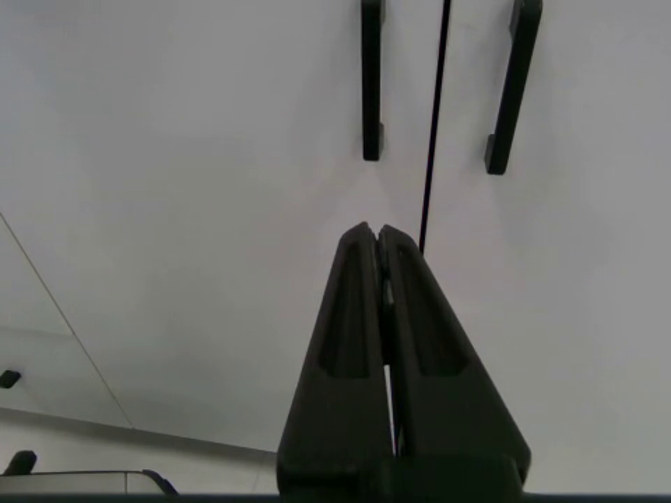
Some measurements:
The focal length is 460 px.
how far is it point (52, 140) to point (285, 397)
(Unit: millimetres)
approximately 347 millimetres
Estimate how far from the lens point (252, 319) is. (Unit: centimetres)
approximately 44.4 centimetres
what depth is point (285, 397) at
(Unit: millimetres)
approximately 524 millimetres
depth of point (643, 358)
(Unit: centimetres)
approximately 36.5 centimetres
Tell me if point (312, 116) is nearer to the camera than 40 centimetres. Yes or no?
yes
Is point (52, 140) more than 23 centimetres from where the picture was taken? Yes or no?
yes
